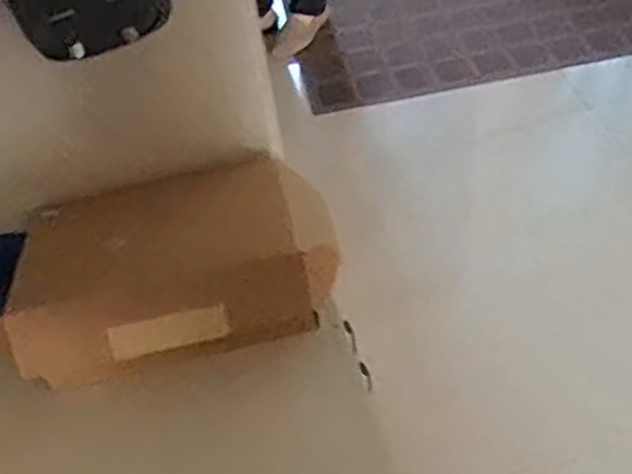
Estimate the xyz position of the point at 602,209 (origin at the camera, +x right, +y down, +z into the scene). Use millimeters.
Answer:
(718, -68, 1980)

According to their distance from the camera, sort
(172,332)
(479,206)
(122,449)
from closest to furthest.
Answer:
(172,332) < (122,449) < (479,206)

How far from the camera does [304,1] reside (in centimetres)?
215.7

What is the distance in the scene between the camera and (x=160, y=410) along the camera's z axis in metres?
1.091

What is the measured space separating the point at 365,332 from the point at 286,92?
0.690m

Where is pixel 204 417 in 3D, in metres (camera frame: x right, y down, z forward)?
(-0.149, 0.242, 1.097)

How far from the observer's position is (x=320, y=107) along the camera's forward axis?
2.087m

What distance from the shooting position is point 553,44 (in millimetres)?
2130

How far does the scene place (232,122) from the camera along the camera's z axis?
116.2cm

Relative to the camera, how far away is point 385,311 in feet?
7.288

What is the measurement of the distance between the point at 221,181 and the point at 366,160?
1.013m

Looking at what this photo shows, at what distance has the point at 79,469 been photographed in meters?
1.043

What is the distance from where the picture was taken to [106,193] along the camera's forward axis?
1.150m

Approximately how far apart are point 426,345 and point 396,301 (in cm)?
15.0

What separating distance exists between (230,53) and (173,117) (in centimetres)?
12.5

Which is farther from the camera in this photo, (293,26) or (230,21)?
(293,26)

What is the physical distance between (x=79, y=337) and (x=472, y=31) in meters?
1.491

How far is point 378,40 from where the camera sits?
2.135 metres

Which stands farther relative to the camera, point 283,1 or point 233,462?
point 283,1

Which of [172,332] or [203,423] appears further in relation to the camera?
[203,423]

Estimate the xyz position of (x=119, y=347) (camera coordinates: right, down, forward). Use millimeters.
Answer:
(-229, 128, 958)

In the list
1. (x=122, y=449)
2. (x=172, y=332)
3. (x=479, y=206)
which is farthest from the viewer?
(x=479, y=206)

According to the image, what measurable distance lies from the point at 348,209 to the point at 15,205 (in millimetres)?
1151
